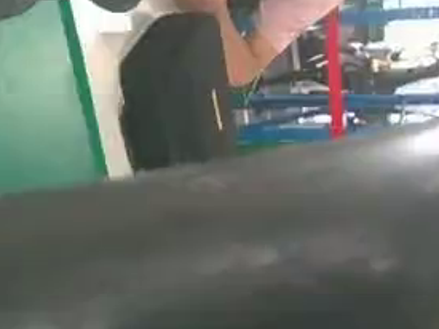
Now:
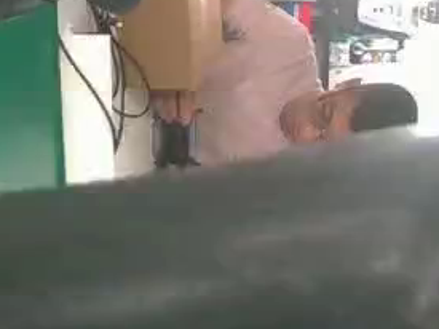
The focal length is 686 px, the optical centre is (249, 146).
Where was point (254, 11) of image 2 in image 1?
out of view
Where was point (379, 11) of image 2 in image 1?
out of view
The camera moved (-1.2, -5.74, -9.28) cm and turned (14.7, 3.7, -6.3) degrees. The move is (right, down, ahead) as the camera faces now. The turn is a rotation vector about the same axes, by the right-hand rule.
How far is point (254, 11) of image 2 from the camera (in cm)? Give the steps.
Same point in image 1: out of view, so can't triangulate
Depth by eye ≈ 149.5 cm
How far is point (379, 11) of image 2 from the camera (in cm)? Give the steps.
Same point in image 1: out of view, so can't triangulate
Depth by eye ≈ 440.2 cm
